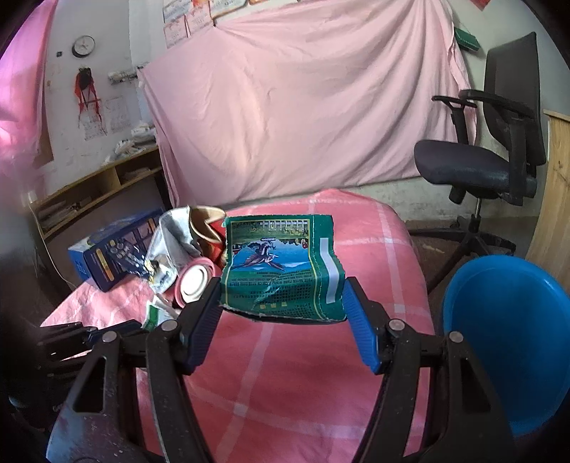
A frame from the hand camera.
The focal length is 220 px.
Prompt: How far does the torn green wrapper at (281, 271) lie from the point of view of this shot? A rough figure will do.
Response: 11 centimeters

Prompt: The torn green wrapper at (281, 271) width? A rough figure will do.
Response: 6 centimeters

